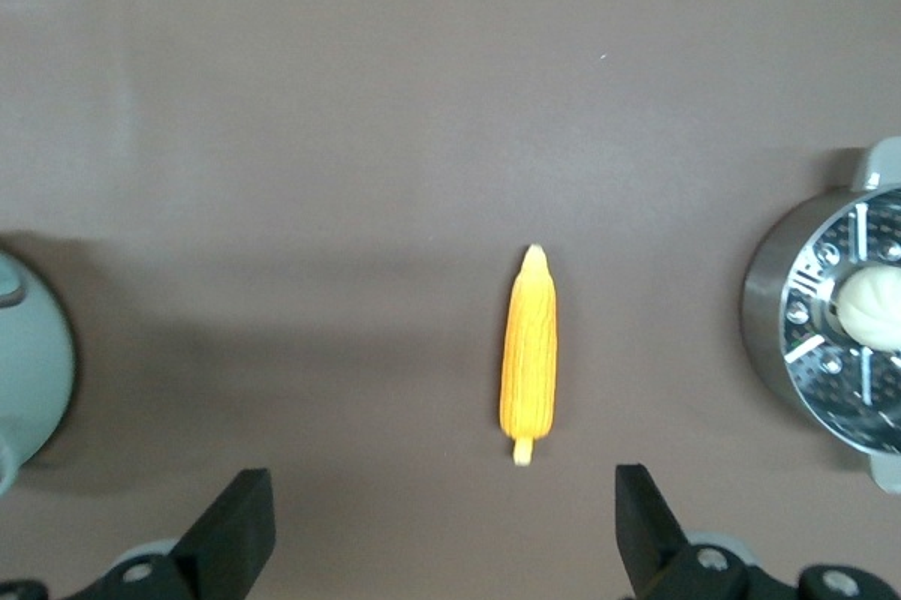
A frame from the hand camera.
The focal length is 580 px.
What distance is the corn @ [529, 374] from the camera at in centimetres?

52.9 cm.

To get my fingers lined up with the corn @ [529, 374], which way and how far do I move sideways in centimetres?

5.5 cm right.

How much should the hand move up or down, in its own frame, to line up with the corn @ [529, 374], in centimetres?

8.3 cm down.

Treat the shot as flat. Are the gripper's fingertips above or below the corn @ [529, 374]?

Below.

